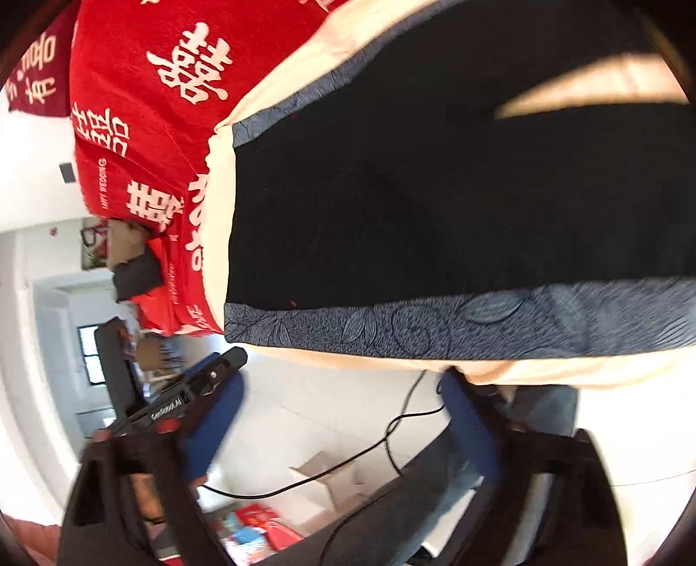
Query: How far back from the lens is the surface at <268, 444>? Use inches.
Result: 60.2 in
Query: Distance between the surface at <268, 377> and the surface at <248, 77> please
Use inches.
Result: 54.6 in
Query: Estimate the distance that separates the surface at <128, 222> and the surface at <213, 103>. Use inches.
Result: 40.5 in
